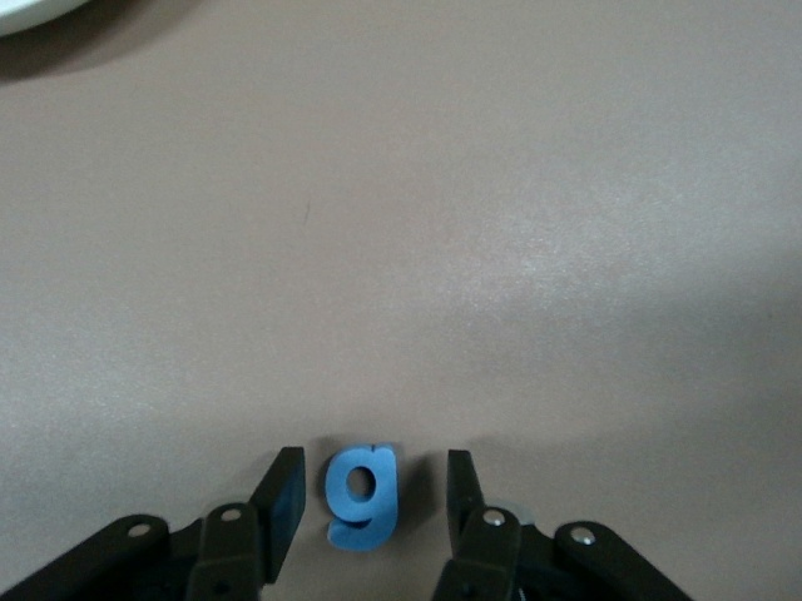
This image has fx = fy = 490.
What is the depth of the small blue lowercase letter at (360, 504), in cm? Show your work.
True span ≈ 3.4 cm
Opposite edges: (360, 446), (360, 551)
Apparent span = 551 - 446 = 105 px
Depth = focal length * true span / apparent span = 490 * 3.4 / 105 = 15.9 cm
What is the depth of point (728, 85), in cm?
19.3
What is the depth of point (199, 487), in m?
0.163
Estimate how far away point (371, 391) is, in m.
0.171
